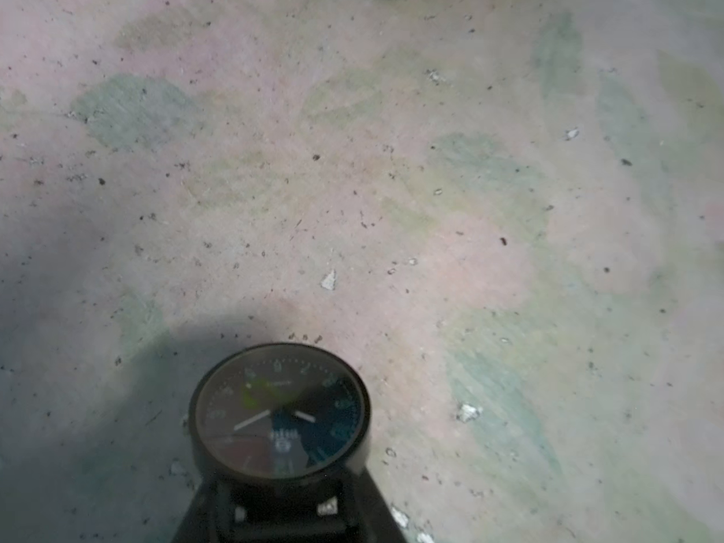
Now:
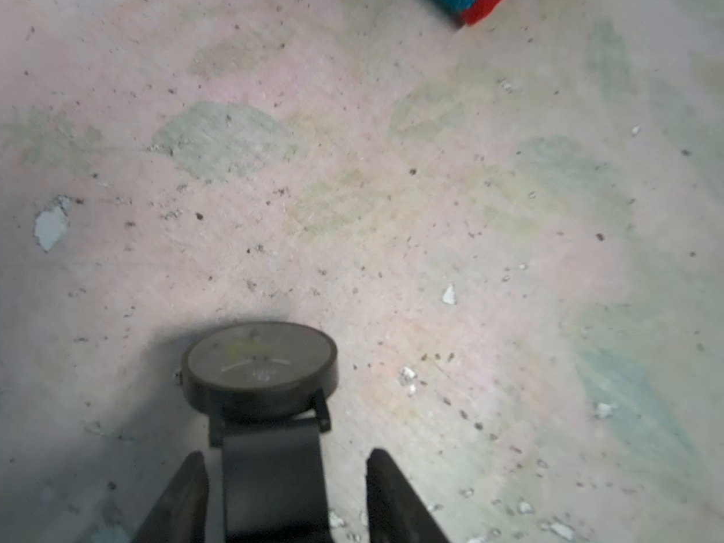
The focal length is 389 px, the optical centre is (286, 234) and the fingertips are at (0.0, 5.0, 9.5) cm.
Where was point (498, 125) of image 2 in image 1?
[417, 118]
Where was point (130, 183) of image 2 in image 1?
[45, 146]
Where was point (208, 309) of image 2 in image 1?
[95, 266]
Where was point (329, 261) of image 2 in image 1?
[216, 235]
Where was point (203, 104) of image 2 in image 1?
[122, 76]
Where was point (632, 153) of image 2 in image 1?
[562, 158]
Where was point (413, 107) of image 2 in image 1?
[329, 93]
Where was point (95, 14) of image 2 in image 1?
out of view
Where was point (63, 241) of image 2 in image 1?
out of view
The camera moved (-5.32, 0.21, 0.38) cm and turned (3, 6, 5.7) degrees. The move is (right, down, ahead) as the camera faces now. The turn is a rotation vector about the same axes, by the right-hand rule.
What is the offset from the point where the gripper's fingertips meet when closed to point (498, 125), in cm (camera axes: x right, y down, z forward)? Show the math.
Match in image 1: (417, 118)
Lens distortion: small
Without the rotation = (417, 118) rotated by (-3, -6, -5.7) degrees = (361, 133)
Parallax in x = 361 - 498 = -137 px
Pixels from centre = 361 - 286 = 75 px
Depth = (focal length · move right - pixels from centre · move ahead) / parallax = (389 · (-5.32) - 75 · 0.38) / (-137) = (-2069.48 - 28.5) / (-137) = -2097.98 / (-137) = 15.3 cm
Right of the camera ≈ 8.4 cm
Down from the camera ≈ -4.0 cm
From the fingertips = (right, down, depth) - fingertips = (8.4, -4.0, 15.3) - (0.0, 5.0, 9.5) = (8.4, -9.0, 5.8) cm
Between the fingers? no
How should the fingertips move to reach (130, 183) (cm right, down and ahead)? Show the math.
Match in image 1: (45, 146)
Lens distortion: small
Without the rotation = (45, 146) rotated by (-3, -6, -5.7) degrees = (-20, 189)
Parallax in x = -20 - 130 = -150 px
Pixels from centre = -20 - 286 = -306 px
Depth = (focal length · move right - pixels from centre · move ahead) / parallax = (389 · (-5.32) - (-306) · 0.38) / (-150) = (-2069.48 - (-116.28)) / (-150) = -1953.2 / (-150) = 13.0 cm
Right of the camera = (x - centre x) · depth / focal length = (130 - 286) · 13.0 / 389 = -5.2 cm
Down from the camera = (y - centre y) · depth / focal length = (183 - 234) · 13.0 / 389 = -1.7 cm
From the fingertips = (right, down, depth) - fingertips = (-5.2, -1.7, 13.0) - (0.0, 5.0, 9.5) = (-5.2, -6.7, 3.5) cm
Between the fingers? no
